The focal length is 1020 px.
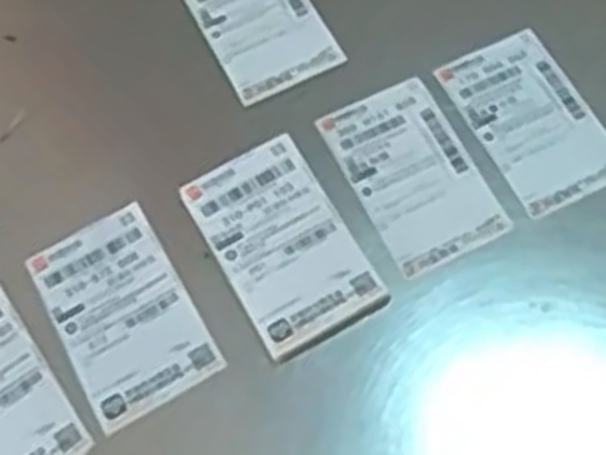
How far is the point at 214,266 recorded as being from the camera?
626 mm

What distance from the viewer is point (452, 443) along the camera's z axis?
22.30 inches

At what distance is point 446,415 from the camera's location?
0.57 m

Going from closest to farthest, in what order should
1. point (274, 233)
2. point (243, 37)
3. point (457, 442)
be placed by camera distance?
point (457, 442)
point (274, 233)
point (243, 37)

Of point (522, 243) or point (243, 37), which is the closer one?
point (522, 243)

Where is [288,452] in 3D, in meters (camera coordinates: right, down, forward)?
(-0.007, 0.123, 0.574)

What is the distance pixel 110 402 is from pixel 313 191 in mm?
169

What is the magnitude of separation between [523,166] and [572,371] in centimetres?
13.4

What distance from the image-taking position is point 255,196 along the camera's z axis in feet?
2.08

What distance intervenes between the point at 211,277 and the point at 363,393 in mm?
116

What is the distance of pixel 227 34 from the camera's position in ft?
2.32

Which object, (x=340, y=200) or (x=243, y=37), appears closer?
(x=340, y=200)

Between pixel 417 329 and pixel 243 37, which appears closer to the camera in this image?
pixel 417 329

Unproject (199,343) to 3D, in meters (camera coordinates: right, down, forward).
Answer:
(-0.059, 0.066, 0.607)

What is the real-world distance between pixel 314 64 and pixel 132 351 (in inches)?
8.79

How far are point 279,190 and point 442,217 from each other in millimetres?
101

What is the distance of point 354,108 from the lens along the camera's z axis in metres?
0.66

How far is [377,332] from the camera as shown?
593 mm

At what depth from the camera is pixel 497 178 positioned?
628 millimetres

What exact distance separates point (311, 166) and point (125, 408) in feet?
0.59

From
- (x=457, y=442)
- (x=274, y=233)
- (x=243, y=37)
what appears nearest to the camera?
(x=457, y=442)

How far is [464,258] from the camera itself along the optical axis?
609mm

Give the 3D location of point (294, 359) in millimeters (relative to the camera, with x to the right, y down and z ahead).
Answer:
(-4, 75, 591)
